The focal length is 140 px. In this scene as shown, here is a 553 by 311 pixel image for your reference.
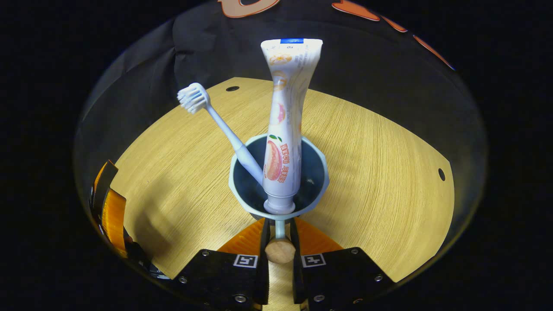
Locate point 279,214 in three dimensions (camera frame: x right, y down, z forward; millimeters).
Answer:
(1, 50, 105)

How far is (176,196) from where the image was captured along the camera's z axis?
20.5 cm

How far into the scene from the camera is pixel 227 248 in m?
0.07

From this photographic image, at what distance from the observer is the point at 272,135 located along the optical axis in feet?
0.29

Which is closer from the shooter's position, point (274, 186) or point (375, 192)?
point (274, 186)

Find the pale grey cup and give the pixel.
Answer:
(314, 179)

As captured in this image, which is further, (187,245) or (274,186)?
(187,245)

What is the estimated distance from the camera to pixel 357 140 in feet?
0.91

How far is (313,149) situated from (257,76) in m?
0.55

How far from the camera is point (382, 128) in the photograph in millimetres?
304

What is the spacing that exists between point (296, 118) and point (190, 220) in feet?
0.78

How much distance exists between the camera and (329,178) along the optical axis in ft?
0.73

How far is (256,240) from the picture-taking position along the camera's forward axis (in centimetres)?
9.0

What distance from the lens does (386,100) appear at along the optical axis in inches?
10.49

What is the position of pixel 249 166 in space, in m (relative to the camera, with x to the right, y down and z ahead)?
(-0.024, 0.007, 0.118)

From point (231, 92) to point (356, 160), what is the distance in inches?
19.13

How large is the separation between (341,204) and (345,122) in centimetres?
23.7

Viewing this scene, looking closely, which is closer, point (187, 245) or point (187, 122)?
point (187, 245)
